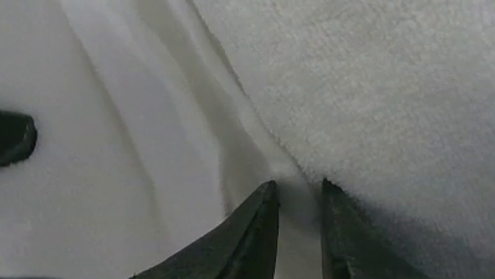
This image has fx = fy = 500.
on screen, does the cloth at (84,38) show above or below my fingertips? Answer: above
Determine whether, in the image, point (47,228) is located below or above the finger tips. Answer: below
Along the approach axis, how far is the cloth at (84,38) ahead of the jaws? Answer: about 51 millimetres
